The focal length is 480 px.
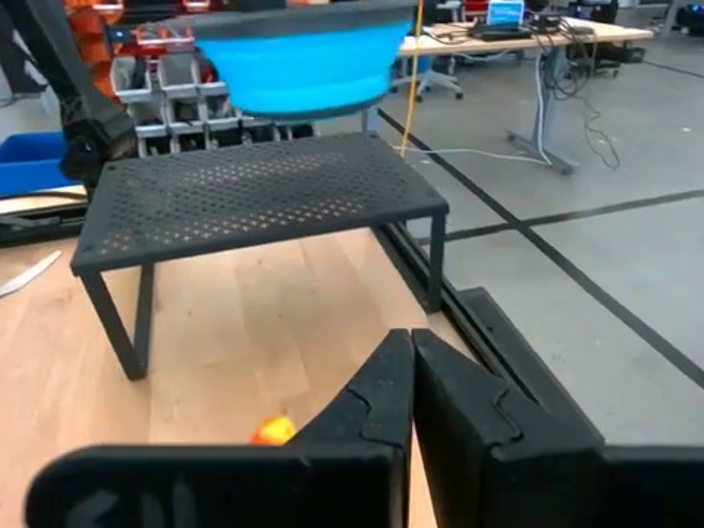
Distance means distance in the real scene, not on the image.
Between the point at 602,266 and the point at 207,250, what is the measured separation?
212.0cm

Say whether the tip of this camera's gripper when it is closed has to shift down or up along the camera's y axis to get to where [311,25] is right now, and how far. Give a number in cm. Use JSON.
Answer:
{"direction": "up", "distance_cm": 19.2}

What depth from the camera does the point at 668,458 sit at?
0.03m

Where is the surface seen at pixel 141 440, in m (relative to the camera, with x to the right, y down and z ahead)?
(-0.175, 0.147, 0.392)

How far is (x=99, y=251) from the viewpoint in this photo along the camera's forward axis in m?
0.38

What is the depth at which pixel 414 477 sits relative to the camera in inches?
14.18

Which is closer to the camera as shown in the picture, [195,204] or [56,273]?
[195,204]

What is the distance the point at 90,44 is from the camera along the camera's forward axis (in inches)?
91.91

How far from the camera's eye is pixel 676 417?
55.46 inches

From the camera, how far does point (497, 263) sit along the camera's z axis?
2.15m

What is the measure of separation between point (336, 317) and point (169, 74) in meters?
2.03

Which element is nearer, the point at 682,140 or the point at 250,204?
the point at 250,204

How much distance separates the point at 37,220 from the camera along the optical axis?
2.188 feet

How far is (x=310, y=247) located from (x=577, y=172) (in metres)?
2.81

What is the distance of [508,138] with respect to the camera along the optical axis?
3507mm

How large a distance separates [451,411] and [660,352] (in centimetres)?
192.5

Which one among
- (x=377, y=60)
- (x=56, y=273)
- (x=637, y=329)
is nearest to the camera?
(x=377, y=60)

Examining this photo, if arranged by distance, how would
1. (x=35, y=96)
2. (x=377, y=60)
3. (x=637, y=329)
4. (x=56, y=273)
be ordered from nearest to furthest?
(x=377, y=60), (x=56, y=273), (x=637, y=329), (x=35, y=96)

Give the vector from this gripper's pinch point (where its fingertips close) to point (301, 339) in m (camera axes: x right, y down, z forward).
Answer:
(-0.065, 0.059, 0.382)

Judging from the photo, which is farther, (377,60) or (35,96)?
(35,96)

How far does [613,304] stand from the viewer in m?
1.87

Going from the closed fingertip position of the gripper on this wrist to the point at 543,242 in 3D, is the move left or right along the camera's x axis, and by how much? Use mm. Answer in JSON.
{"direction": "right", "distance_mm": 920}

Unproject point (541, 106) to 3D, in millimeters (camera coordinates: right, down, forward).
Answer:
(1246, -1033, 3067)

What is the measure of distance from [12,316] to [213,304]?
22.2 centimetres

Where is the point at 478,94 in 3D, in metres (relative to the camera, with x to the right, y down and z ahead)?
(1.222, -1.628, 4.519)

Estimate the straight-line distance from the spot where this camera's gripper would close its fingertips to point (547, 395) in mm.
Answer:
347

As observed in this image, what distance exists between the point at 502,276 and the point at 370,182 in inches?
67.34
